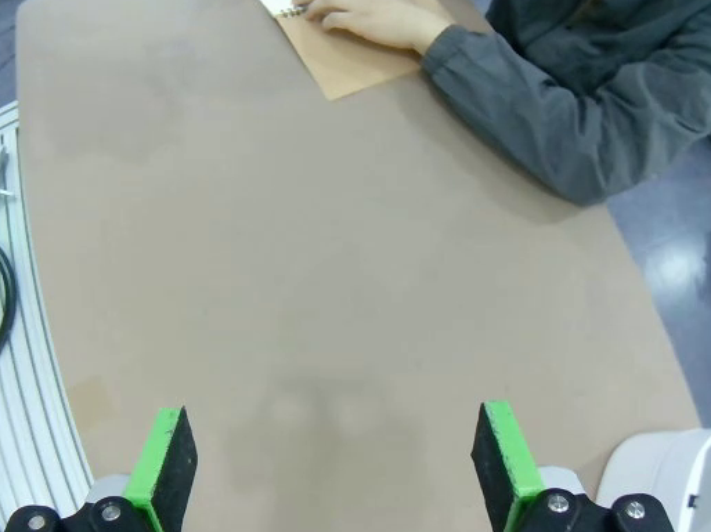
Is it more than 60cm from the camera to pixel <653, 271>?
yes
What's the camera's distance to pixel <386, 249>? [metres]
0.478
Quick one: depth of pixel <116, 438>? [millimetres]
402
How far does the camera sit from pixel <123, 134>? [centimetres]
49.4
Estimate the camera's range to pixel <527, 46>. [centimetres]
63.2
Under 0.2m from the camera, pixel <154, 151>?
no
